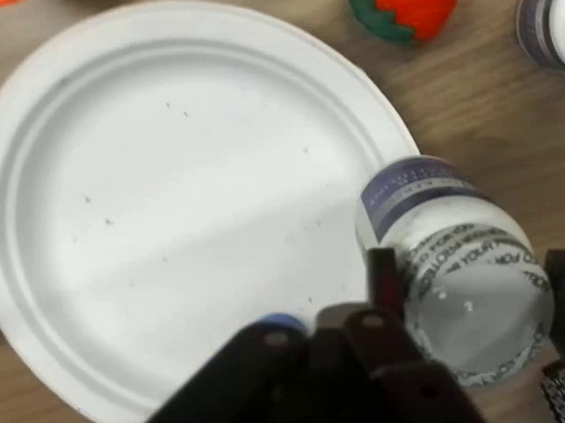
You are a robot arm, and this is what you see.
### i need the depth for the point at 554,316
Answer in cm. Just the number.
15.4

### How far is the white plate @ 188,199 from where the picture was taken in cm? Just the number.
31.9

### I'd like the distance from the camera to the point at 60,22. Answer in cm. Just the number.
30.3

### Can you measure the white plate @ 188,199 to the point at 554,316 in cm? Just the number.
20.2

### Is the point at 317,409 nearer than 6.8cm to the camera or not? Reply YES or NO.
NO

